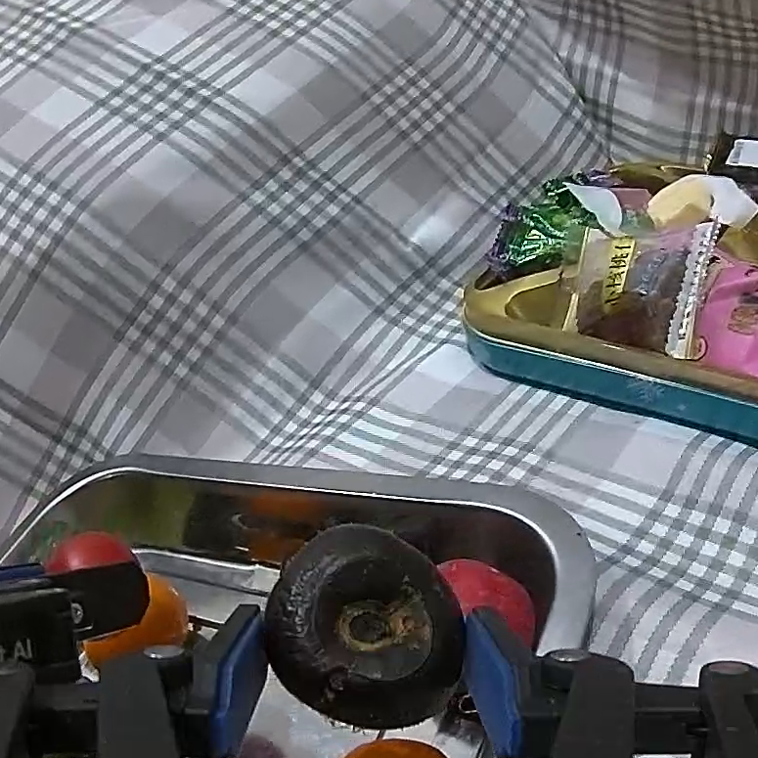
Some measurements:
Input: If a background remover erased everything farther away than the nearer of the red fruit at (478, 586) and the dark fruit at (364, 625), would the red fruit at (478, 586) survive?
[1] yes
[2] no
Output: 2
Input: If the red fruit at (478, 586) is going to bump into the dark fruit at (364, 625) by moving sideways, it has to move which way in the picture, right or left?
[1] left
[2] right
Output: 1
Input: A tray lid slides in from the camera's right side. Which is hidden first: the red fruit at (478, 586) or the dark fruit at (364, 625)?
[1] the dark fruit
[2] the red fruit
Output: 2
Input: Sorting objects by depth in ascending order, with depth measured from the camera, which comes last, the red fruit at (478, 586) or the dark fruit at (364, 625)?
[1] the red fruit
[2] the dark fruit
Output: 1
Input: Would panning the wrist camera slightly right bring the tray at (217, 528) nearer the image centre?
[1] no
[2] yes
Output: 1
